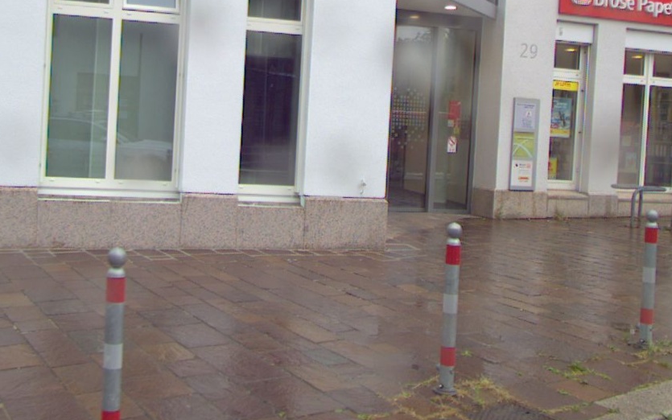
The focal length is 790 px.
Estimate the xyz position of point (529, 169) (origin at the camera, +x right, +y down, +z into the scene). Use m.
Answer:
(2.99, -0.63, 12.99)

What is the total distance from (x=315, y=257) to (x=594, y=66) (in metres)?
6.86

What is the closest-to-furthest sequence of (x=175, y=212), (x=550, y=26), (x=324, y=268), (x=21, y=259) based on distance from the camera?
(x=21, y=259) → (x=175, y=212) → (x=324, y=268) → (x=550, y=26)

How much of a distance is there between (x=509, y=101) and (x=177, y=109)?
6.23 meters

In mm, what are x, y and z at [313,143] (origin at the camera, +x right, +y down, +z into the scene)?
(-256, -709, 8797)

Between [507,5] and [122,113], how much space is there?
676 cm

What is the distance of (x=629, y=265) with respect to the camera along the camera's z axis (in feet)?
19.0

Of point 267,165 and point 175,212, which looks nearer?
point 175,212

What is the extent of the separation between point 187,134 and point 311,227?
67.5 inches

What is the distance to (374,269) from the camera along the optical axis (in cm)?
908

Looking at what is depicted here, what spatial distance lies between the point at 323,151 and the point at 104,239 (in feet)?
8.45

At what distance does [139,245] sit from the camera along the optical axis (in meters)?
8.10

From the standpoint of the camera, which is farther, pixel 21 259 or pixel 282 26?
pixel 282 26

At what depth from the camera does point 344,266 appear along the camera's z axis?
29.5ft

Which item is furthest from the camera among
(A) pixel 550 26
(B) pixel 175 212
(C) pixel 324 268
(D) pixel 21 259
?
(A) pixel 550 26

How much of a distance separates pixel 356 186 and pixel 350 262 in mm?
822

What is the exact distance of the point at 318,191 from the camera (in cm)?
885

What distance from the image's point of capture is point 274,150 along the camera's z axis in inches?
351

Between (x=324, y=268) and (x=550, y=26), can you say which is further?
(x=550, y=26)

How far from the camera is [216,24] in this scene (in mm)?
8196

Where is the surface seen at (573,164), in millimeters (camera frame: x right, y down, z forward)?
(3825, -743, 13645)

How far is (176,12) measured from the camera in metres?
8.26

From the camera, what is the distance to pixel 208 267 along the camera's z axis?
27.7 ft
